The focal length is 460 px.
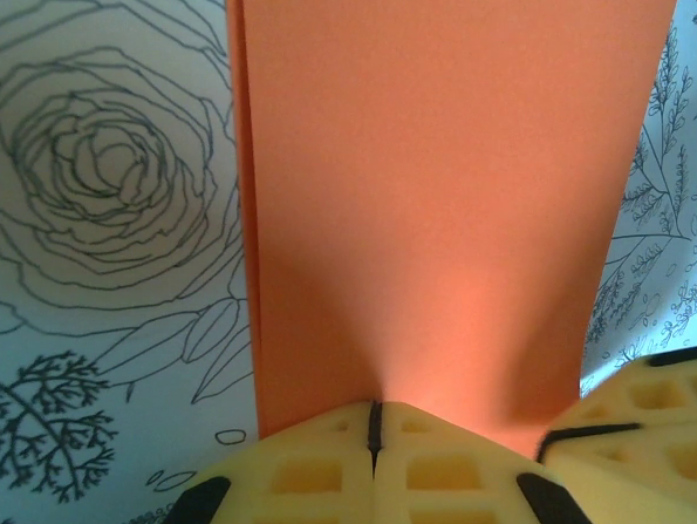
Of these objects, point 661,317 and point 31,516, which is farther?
point 661,317

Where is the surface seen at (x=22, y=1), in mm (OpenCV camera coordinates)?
(-31, -24, 43)

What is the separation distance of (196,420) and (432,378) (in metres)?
0.050

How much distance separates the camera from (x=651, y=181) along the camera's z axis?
0.125 meters

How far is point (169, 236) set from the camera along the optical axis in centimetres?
5.9

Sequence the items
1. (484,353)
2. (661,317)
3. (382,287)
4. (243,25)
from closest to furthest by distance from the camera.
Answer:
(243,25)
(382,287)
(484,353)
(661,317)

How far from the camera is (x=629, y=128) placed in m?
0.106

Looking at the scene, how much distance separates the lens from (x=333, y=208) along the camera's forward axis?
0.228 ft

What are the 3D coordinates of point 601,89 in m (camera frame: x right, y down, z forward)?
(0.053, -0.036, 0.094)

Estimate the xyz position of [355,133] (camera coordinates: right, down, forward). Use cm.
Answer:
(0.1, -1.9, 6.7)

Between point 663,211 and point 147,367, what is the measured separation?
14.8 centimetres

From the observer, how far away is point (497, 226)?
0.299 feet

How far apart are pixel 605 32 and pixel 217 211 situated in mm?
83

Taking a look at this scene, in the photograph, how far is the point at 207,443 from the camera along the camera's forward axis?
74 millimetres

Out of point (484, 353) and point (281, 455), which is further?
point (484, 353)

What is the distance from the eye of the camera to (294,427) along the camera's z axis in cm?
7.9

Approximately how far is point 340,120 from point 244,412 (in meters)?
0.049

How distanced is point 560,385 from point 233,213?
11.3 centimetres

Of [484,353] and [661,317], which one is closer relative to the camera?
[484,353]

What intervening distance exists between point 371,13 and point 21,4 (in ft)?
0.130

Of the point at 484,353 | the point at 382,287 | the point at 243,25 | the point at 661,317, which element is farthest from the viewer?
the point at 661,317

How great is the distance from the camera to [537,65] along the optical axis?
0.081 meters

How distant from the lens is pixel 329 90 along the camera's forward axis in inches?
2.46
